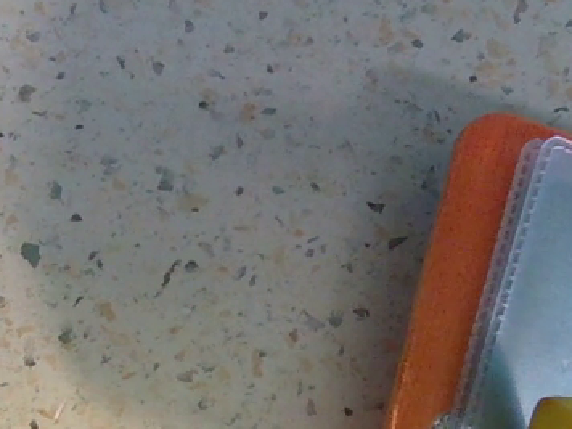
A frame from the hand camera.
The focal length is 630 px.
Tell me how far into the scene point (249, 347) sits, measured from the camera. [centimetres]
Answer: 11.4 cm
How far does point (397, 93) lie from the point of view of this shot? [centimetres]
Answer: 12.2 cm
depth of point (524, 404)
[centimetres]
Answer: 10.6 cm
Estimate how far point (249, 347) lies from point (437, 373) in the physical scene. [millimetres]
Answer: 32 mm
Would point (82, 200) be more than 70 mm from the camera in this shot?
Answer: Yes
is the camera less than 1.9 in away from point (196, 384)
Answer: No
